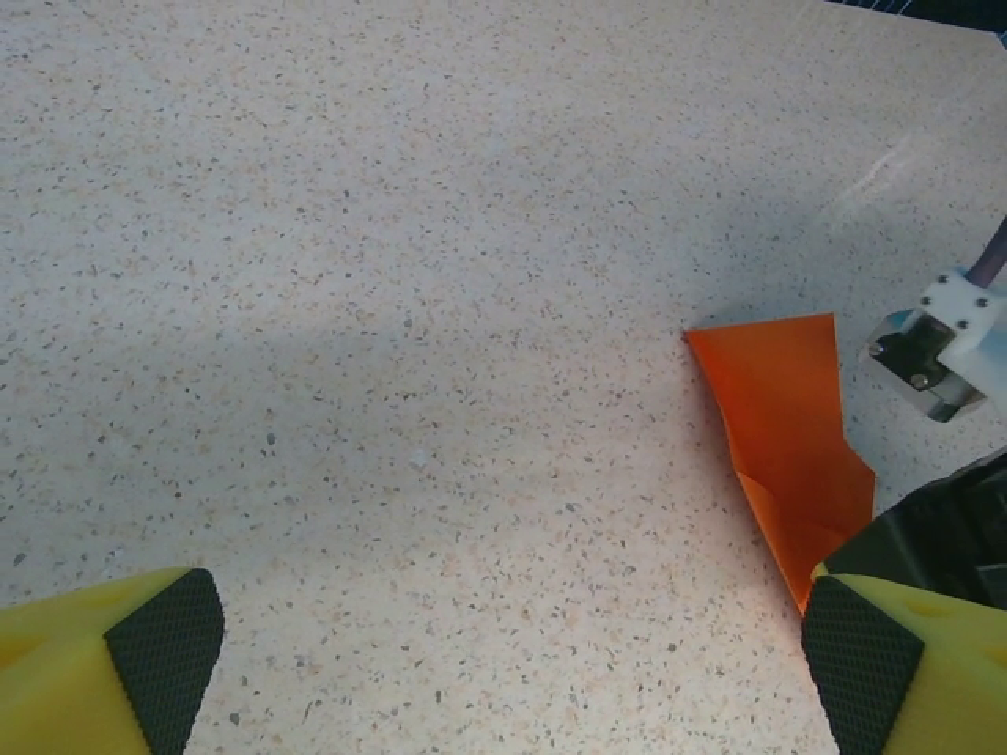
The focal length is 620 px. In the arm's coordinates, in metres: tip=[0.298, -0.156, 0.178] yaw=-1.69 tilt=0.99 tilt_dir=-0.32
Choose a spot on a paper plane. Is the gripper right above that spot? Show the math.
Paper plane: at (787, 417)
Where the gripper would land: (388, 658)
Error right in the image ≈ 0.197 m
Error up in the image ≈ 0.120 m
Image right, in the arm's axes = (cos(yaw), sin(yaw)) = (cos(-1.69), sin(-1.69)) = (-0.119, -0.993)
Image up, in the arm's axes = (-sin(yaw), cos(yaw)) = (0.993, -0.119)
Move = error right · image right + error up · image up = 0.197 · (-0.119, -0.993) + 0.120 · (0.993, -0.119) = (0.096, -0.210) m
Goal = tip + move = (0.298, -0.156) + (0.096, -0.210) = (0.394, -0.366) m
Distance to move = √(0.096² + (-0.210)²) = 0.231 m
Lined up (within 0.02 m)? 0.231 ≥ 0.02, so no
